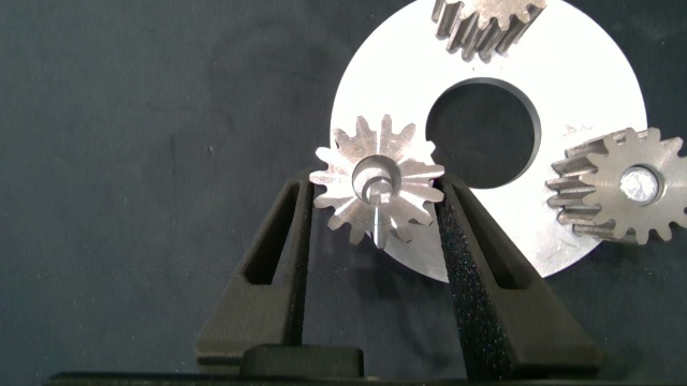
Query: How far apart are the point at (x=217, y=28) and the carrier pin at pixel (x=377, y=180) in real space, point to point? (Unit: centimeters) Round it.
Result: 13
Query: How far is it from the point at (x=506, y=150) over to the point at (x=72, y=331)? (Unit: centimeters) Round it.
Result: 24
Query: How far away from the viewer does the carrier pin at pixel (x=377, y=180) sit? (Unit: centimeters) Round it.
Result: 11
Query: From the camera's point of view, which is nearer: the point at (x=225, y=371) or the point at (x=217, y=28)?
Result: point at (x=225, y=371)
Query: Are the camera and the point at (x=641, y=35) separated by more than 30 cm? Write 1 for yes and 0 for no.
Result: 0
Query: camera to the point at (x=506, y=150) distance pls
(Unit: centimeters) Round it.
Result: 17
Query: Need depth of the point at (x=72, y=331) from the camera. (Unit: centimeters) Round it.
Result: 18
